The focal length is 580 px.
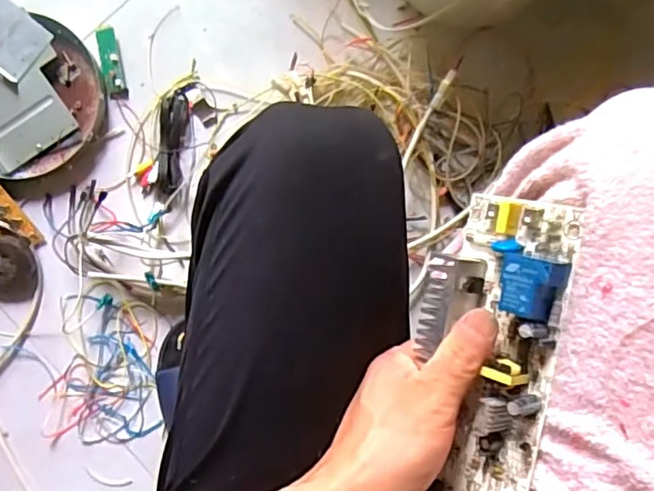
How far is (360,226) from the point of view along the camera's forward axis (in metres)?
0.345

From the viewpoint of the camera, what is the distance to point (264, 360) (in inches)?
12.62

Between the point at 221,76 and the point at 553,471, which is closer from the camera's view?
the point at 553,471

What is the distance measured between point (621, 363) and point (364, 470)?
5.29 inches

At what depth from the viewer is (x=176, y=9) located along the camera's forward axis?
0.702 metres

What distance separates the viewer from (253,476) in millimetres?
310

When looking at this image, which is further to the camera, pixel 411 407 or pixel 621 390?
pixel 411 407

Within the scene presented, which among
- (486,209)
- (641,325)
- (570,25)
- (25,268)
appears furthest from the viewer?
(570,25)

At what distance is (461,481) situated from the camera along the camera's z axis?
1.150 feet

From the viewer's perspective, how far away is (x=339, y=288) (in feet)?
1.109

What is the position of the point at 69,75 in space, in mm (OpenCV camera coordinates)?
(-316, -209, 684)

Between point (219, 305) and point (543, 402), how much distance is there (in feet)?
0.600

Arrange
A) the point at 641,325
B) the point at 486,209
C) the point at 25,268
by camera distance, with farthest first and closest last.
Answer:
the point at 25,268 > the point at 486,209 > the point at 641,325

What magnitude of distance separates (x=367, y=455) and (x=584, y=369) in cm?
11.6

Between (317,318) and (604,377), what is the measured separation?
146mm

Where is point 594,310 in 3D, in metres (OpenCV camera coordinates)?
(0.128, 0.031, 0.291)

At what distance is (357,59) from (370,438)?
1.690 feet

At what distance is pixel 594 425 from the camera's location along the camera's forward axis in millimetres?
293

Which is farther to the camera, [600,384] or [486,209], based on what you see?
[486,209]

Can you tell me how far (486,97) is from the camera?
2.265 feet

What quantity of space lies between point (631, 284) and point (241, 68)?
54.3 centimetres

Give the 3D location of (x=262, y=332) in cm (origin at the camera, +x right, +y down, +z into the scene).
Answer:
(-3.7, 4.8, 32.1)

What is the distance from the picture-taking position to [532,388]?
32.2cm
